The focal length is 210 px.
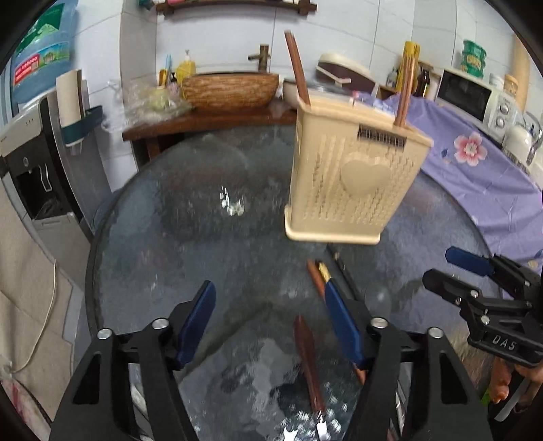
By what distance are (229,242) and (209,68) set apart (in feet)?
3.300

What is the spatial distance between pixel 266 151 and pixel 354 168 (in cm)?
28.9

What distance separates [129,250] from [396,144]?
1.052 feet

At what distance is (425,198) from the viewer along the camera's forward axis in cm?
36.9

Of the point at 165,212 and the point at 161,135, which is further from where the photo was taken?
the point at 161,135

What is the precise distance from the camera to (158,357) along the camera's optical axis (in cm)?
5.2

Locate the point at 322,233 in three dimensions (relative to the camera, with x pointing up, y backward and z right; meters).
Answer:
(-0.007, -0.251, 0.064)

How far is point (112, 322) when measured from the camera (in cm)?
15.3

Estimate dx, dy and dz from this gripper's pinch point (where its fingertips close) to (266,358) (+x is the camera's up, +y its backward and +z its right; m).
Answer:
(-0.079, -0.025, -0.004)

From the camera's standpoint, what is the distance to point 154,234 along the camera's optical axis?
24.2cm

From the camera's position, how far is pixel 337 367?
15.1 cm

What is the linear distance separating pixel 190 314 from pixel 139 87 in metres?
0.817

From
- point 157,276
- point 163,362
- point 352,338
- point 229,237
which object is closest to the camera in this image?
point 163,362

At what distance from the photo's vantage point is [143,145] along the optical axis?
26.01 inches

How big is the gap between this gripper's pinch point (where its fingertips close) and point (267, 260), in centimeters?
10.1

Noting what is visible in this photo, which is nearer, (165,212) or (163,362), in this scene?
(163,362)

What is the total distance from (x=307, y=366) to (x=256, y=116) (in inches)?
26.84

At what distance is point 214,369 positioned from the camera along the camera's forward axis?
0.470 ft

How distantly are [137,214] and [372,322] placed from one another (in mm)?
314

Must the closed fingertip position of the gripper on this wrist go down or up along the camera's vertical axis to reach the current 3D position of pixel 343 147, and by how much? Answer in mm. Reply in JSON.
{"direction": "up", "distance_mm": 106}

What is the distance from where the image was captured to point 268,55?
0.733 m

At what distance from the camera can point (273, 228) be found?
267 mm

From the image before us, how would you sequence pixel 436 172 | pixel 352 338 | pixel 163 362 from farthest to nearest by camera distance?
1. pixel 436 172
2. pixel 352 338
3. pixel 163 362

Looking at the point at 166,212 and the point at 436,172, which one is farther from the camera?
the point at 436,172

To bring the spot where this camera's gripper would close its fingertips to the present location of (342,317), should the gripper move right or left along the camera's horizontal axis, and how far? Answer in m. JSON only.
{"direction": "right", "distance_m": 0.032}

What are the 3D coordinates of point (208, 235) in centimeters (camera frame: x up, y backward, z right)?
(-0.9, -25.0, -7.7)

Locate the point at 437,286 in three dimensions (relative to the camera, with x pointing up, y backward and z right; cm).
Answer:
(-4.5, -11.6, 12.7)
